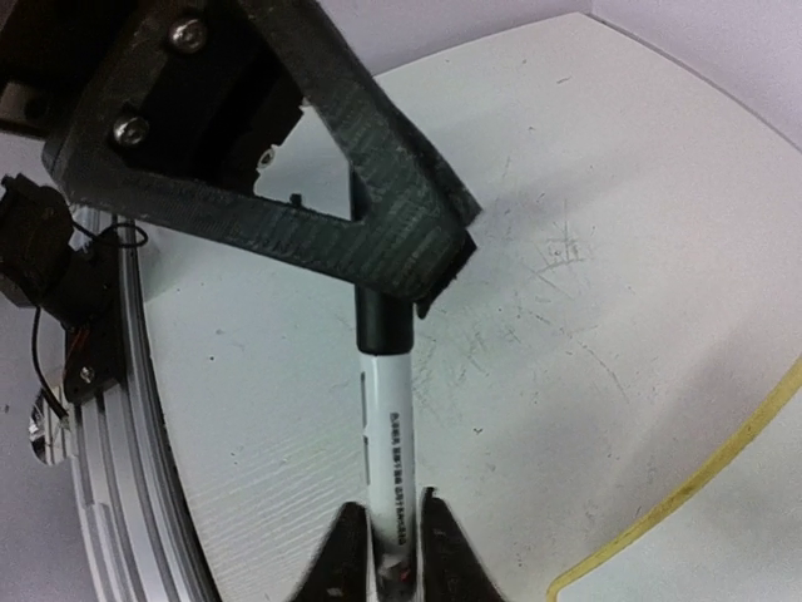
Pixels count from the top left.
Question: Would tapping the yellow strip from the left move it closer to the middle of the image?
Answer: no

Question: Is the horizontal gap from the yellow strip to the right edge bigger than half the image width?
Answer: no

